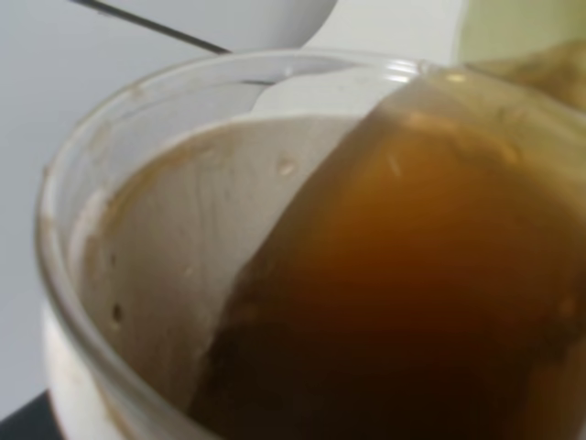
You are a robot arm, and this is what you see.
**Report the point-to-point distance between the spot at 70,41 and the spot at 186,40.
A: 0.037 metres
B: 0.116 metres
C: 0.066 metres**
C

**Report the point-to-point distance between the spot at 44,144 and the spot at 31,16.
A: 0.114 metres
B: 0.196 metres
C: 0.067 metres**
C

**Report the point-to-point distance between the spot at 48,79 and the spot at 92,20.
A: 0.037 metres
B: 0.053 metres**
A

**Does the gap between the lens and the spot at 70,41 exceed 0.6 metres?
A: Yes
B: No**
B

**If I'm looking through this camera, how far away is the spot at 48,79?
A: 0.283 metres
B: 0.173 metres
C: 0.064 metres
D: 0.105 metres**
A

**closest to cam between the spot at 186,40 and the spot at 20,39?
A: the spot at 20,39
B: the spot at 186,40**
A

